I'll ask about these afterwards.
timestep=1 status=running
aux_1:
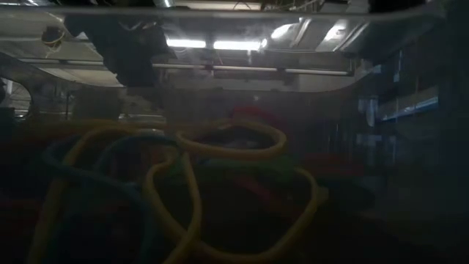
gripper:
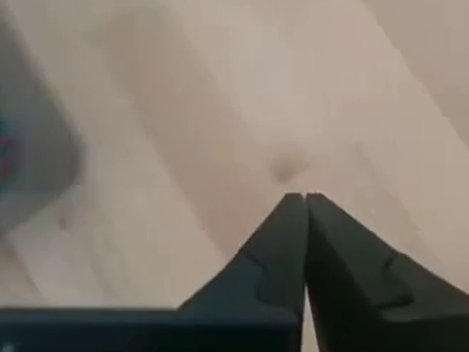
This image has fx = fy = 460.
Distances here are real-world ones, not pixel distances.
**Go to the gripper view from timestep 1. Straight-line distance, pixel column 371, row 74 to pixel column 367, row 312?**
about 7.9 inches

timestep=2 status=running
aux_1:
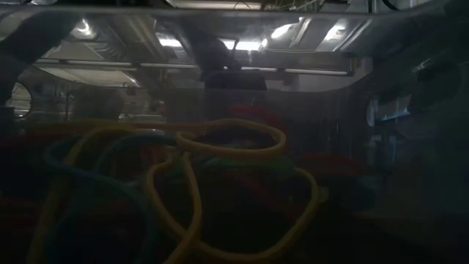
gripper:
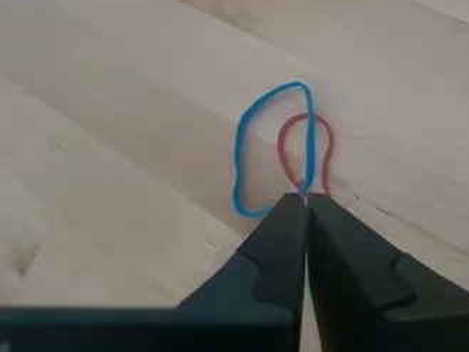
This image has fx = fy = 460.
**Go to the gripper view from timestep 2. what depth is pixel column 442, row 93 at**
about 8.0 inches

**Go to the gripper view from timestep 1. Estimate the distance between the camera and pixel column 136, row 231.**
about 10.0 inches

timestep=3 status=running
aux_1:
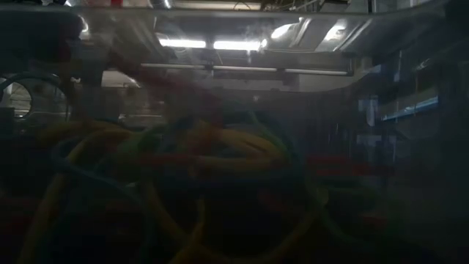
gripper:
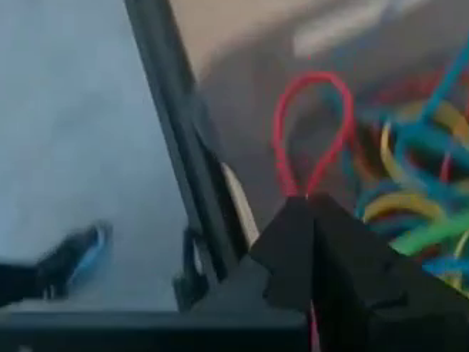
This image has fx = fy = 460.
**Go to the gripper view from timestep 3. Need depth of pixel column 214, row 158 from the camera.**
about 9.7 inches

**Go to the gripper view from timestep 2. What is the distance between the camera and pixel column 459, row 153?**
about 7.8 inches

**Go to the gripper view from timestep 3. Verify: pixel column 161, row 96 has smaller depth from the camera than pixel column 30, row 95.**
yes

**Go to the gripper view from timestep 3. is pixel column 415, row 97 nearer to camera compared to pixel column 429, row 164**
no

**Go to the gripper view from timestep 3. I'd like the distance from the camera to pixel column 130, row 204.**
about 10.3 inches

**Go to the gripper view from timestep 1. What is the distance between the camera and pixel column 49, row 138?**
about 10.2 inches

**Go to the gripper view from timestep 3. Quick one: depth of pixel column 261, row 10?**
about 9.5 inches

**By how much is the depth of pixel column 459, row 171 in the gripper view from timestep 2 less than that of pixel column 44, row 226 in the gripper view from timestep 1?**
2.4 inches

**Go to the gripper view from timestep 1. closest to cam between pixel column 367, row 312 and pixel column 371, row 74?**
pixel column 367, row 312

